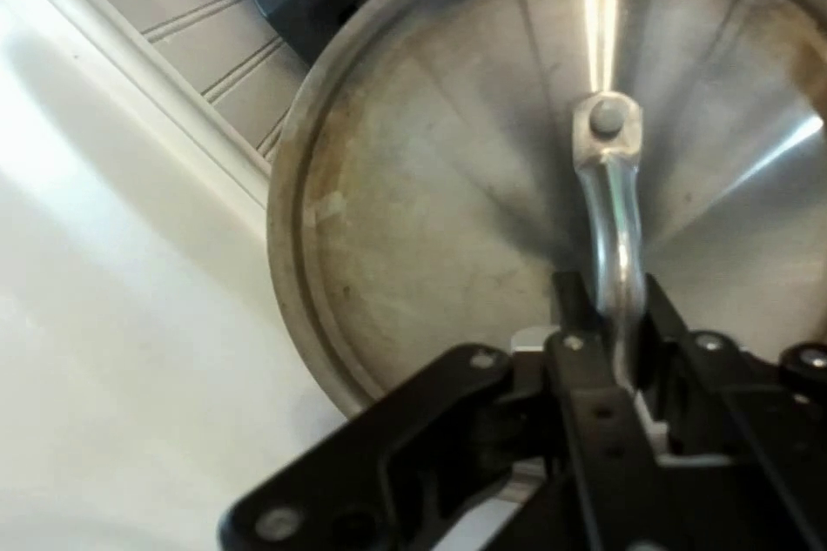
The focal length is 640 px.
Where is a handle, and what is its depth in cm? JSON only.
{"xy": [612, 203], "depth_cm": 15.2}
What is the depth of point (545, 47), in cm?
16.5
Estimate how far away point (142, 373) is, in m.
0.27
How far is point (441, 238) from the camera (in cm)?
18.8
